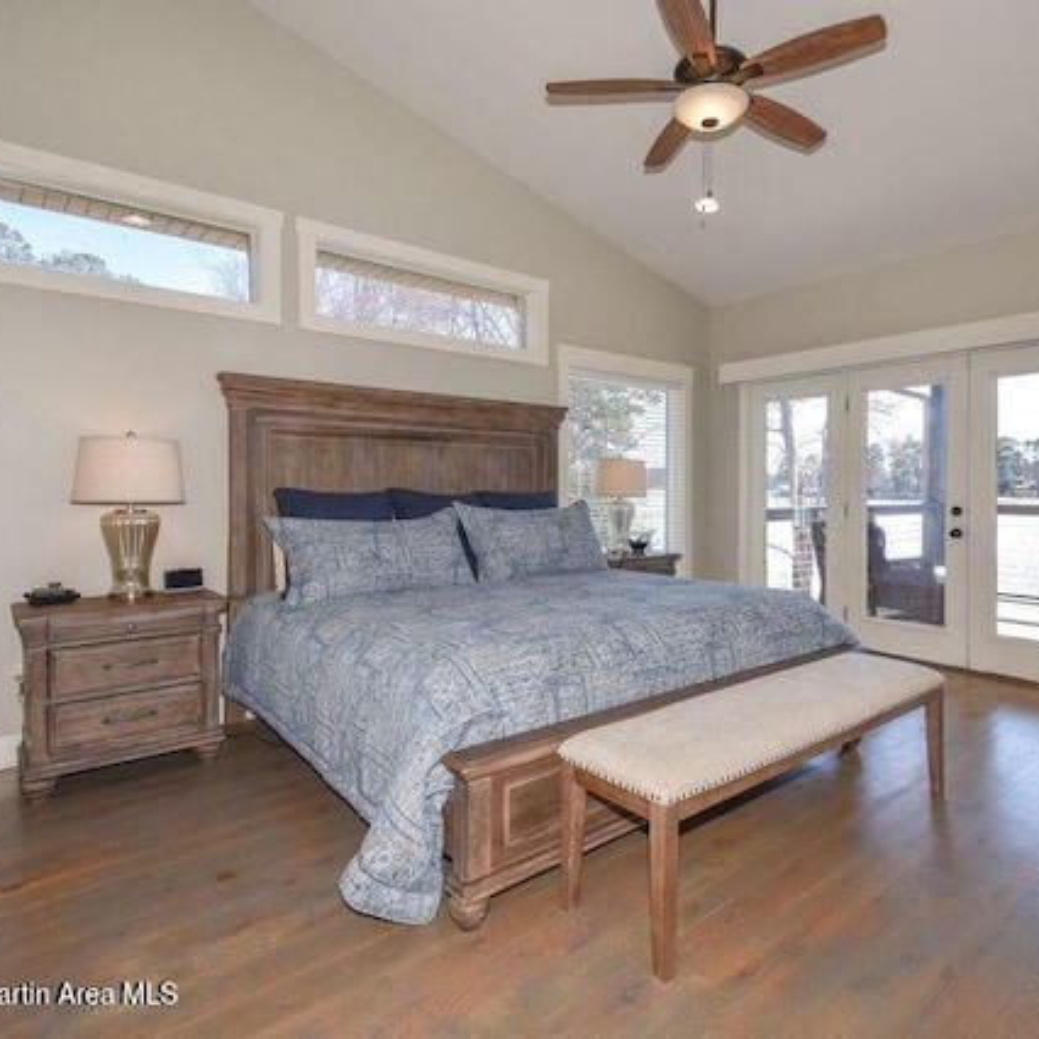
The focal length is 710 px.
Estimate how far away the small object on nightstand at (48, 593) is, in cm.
293.2
